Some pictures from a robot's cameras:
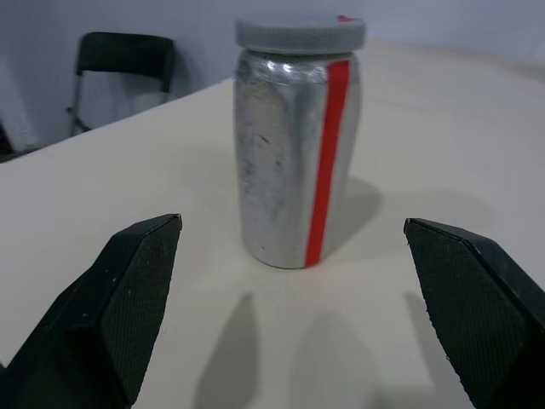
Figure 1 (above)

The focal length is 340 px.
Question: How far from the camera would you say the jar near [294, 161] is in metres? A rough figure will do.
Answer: 0.14

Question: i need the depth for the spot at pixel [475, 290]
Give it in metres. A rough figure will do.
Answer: 0.07

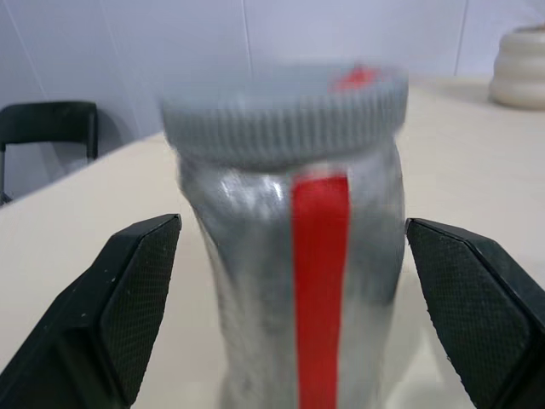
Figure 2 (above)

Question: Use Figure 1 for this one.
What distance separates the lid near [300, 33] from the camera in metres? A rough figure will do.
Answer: 0.12

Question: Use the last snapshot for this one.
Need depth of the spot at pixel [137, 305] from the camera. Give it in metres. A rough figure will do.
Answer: 0.07

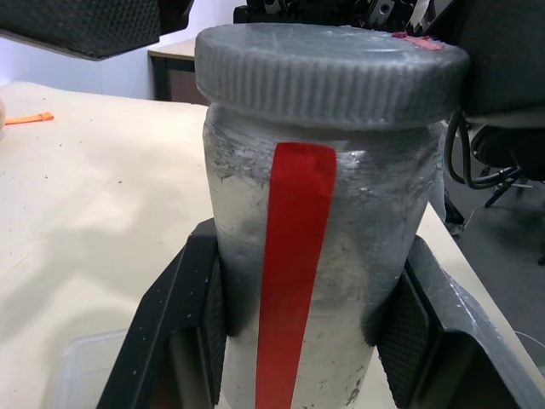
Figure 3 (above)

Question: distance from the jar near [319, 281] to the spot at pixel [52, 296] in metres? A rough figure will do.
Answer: 0.27

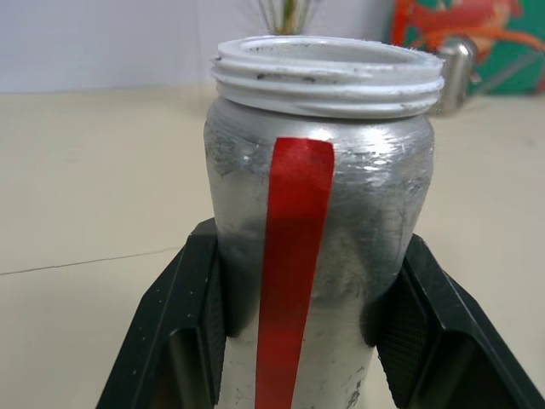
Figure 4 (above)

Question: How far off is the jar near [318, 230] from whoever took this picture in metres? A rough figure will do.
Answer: 0.06

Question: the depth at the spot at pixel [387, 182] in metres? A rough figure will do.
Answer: 0.06

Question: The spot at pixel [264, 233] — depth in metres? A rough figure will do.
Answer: 0.06

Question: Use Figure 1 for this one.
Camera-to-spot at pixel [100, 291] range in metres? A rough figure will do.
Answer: 0.06

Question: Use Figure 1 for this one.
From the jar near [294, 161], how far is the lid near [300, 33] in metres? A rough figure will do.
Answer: 0.05

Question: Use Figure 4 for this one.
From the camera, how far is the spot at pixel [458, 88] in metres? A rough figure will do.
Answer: 0.50

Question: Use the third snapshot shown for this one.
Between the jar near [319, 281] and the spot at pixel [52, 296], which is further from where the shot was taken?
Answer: spot at pixel [52, 296]

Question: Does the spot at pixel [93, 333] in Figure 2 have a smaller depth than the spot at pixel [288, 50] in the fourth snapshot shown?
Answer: yes

